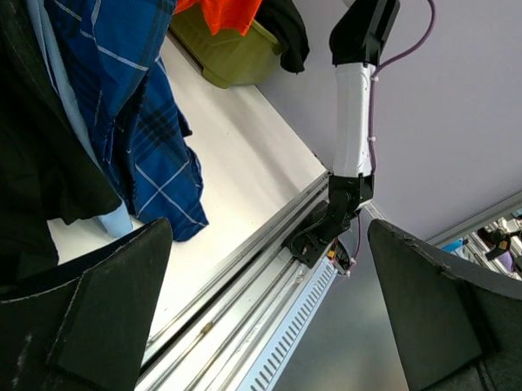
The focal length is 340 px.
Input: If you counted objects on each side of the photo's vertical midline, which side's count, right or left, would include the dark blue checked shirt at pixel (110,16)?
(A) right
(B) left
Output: B
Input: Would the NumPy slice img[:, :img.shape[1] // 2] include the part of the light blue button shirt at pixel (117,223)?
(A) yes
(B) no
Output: A
